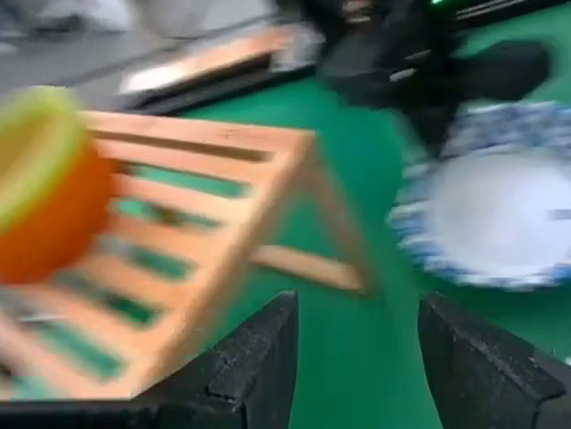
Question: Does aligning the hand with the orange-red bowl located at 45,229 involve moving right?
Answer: no

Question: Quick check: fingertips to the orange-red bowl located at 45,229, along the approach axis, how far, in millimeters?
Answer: 122

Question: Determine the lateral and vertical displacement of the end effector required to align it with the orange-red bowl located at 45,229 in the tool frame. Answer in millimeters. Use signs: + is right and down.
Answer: (-156, 22)

